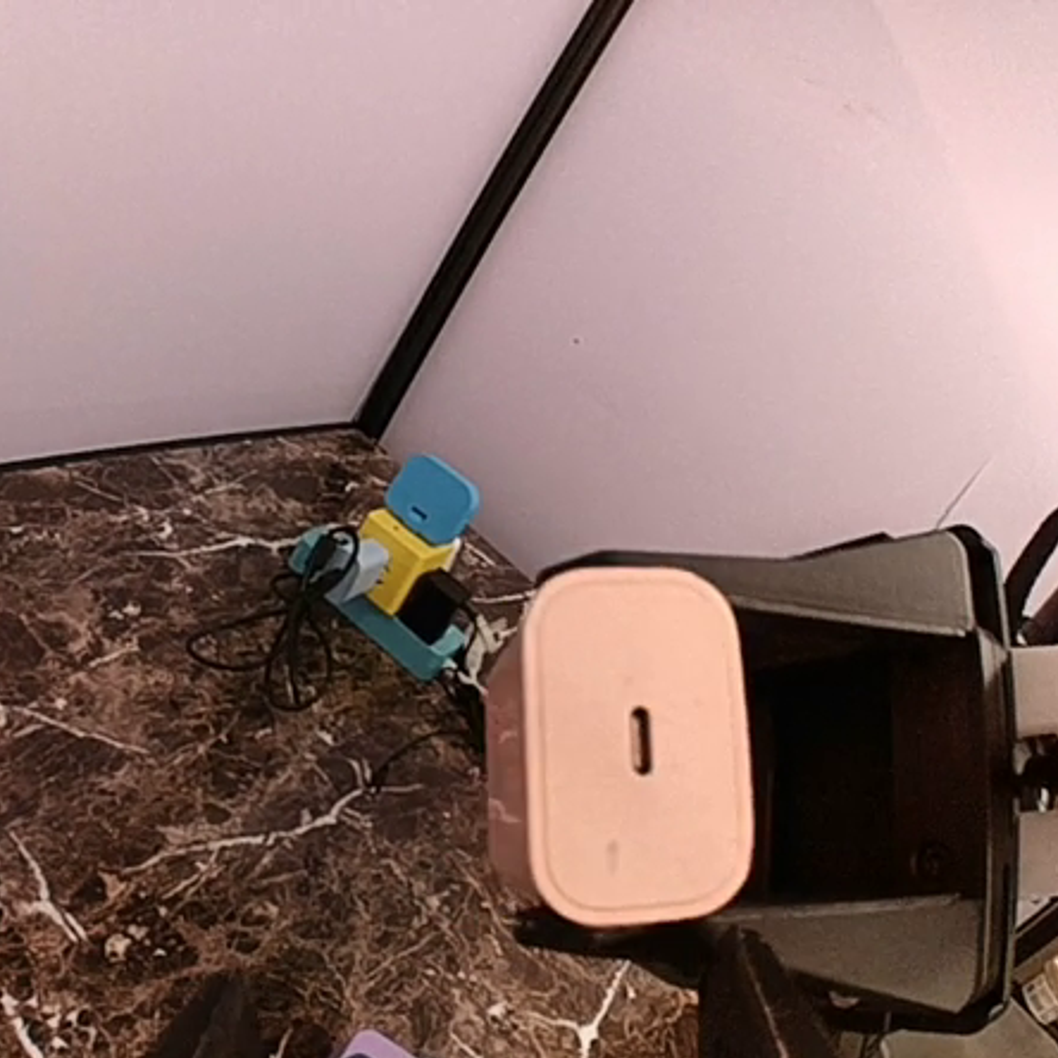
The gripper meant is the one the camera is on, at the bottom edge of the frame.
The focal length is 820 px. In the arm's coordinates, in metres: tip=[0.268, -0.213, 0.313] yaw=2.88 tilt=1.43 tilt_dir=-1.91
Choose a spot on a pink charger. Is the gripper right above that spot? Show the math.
Pink charger: at (618, 713)
Going straight down, the gripper lands: below the picture
Gap right in the picture ≈ 0.005 m
Gap up in the picture ≈ 0.021 m
Picture right, in the arm's axes = (cos(yaw), sin(yaw)) = (cos(2.88), sin(2.88)) = (-0.966, 0.259)
Picture up, in the arm's axes = (-sin(yaw), cos(yaw)) = (-0.259, -0.966)
Move = gap right · picture right + gap up · picture up = 0.005 · (-0.966, 0.259) + 0.021 · (-0.259, -0.966) = (-0.010, -0.019) m
Target = tip + move = (0.268, -0.213) + (-0.010, -0.019) = (0.258, -0.232) m
Length of the move = √((-0.010)² + (-0.019)²) = 0.021 m
Lined up (within 0.02 m)? 0.021 ≥ 0.02, so no
